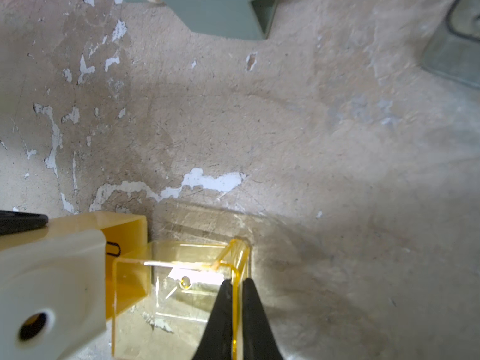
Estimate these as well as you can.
**Question:** Where is the tray at pixel (183, 276) left-right relative to the gripper fingers, and how far? (Unit: meters) Tell me briefly.
**Answer:** Best guess: 0.032 m left.

**Question:** How far forward must the end effector still travel before its fingertips draw level with the tray at pixel (183, 276)? (Unit: meters) Tell me briefly.
**Answer:** 0.026 m.

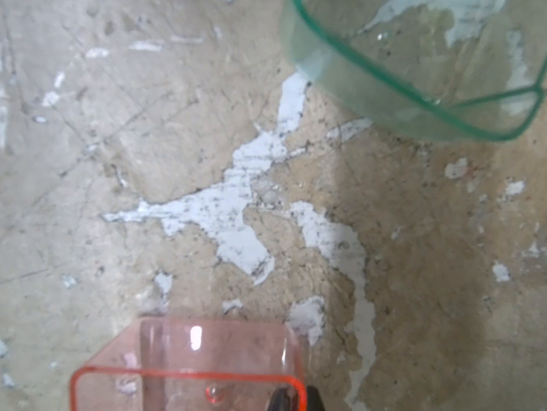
**Question:** Where is the green tray at pixel (423, 33) left-right relative to the gripper fingers, and how far? (Unit: meters) Tell me briefly.
**Answer:** Best guess: 0.036 m right.

**Question:** How far forward must the end effector still travel before its fingertips draw level with the green tray at pixel (423, 33)? (Unit: meters) Tell me briefly.
**Answer:** 0.041 m.

